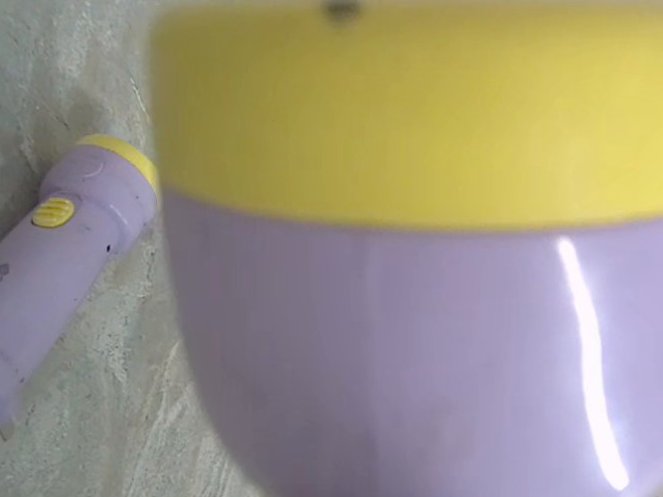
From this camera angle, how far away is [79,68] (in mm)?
344

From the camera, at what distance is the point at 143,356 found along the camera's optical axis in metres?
0.396

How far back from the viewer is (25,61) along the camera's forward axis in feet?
1.030

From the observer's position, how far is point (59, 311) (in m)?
0.280

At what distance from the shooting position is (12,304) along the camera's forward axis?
0.869 feet

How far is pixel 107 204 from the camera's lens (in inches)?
11.89

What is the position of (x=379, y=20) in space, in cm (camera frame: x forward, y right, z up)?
(5.2, 0.4, 1.6)

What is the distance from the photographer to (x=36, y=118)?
0.318 meters

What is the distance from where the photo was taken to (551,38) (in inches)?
1.86

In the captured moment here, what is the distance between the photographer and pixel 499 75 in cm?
4.8
